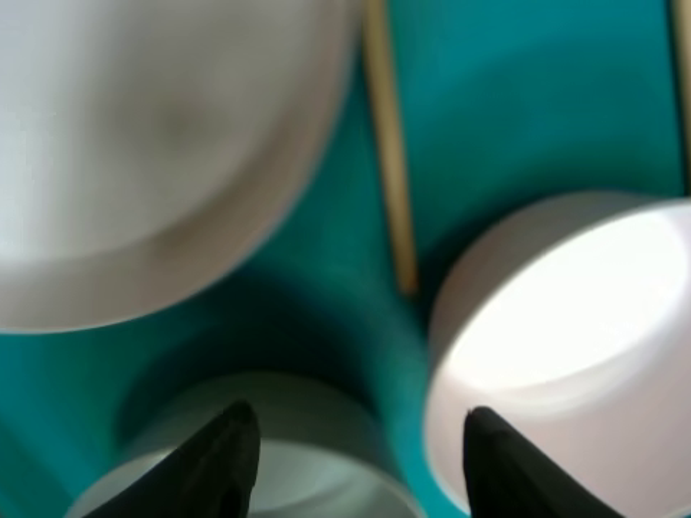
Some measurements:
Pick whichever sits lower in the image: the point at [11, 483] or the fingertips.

The point at [11, 483].

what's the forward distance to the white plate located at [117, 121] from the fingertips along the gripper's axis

6.1 centimetres.

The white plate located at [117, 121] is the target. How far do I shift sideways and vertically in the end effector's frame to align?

6.7 centimetres to the left, 5.1 centimetres up.

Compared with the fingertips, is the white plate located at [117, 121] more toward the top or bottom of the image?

Top.

